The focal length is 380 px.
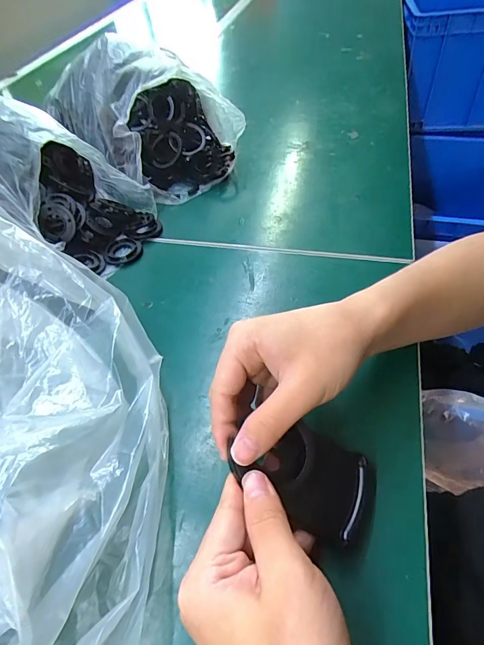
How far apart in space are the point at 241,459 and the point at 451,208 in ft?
3.964

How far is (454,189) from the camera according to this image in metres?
1.124

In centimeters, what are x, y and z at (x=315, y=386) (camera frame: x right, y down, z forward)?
(4.2, 3.6, 21.5)

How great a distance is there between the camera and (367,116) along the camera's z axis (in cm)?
59.6

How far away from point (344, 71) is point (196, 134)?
15.19 inches

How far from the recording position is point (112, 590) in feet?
0.767

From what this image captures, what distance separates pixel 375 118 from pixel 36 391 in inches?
23.89

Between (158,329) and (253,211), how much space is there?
7.87 inches

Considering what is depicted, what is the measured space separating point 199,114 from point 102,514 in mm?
515

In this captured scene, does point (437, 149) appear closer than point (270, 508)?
No

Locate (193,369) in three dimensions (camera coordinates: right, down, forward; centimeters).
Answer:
(-4.3, 4.1, 33.3)

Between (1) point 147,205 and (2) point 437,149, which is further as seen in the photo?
(2) point 437,149

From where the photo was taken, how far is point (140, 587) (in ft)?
0.732

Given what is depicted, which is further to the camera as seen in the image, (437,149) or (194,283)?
(437,149)

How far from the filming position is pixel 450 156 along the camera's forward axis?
110.2 cm

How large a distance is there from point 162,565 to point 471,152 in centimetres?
128.5

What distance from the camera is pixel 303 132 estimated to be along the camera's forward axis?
569 mm

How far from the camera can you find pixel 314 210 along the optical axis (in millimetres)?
459

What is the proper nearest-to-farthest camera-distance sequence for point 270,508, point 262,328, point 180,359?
point 270,508, point 262,328, point 180,359

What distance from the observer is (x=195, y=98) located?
51.4cm

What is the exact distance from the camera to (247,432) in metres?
0.219

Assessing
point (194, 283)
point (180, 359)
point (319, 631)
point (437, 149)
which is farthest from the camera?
point (437, 149)

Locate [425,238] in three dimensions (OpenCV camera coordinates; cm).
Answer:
(41.0, -18.9, 84.9)
